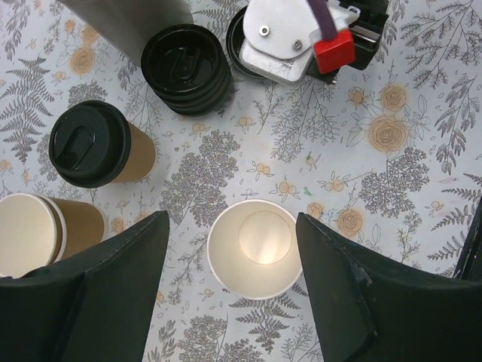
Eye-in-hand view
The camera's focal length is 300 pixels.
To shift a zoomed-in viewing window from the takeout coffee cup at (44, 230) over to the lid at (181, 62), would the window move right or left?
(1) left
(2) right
2
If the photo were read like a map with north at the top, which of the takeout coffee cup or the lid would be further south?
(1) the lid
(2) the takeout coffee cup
2
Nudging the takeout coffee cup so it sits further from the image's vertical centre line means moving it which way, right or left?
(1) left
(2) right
1
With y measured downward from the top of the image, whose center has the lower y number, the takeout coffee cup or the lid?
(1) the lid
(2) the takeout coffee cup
1
